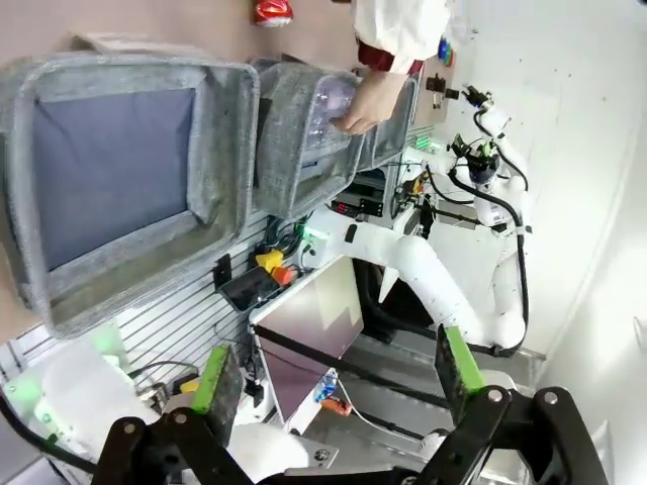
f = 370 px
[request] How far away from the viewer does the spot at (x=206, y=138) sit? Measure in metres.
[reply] 0.426 metres
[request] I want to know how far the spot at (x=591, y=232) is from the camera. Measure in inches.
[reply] 117.9 inches
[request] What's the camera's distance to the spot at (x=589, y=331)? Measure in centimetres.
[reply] 291.5 centimetres
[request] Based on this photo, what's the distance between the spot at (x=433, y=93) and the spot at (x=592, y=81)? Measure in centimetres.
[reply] 191.7 centimetres
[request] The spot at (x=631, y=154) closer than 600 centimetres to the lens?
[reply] yes
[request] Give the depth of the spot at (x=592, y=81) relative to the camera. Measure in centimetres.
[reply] 247.4 centimetres
